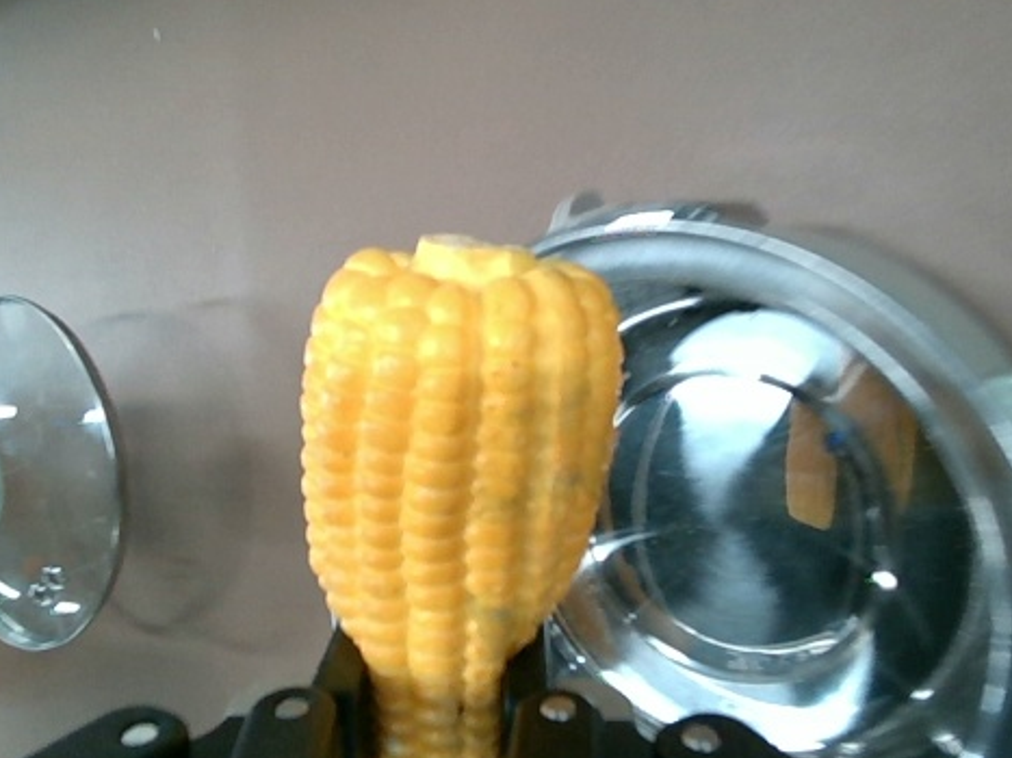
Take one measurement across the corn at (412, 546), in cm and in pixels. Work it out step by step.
Actual span ≈ 4.2 cm
Endpoints: (307, 540), (580, 558)
Apparent span = sqrt((580 - 307)^2 + (558 - 540)^2) = 274 px
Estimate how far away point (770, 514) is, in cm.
36.4
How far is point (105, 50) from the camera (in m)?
0.625
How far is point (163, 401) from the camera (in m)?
0.607
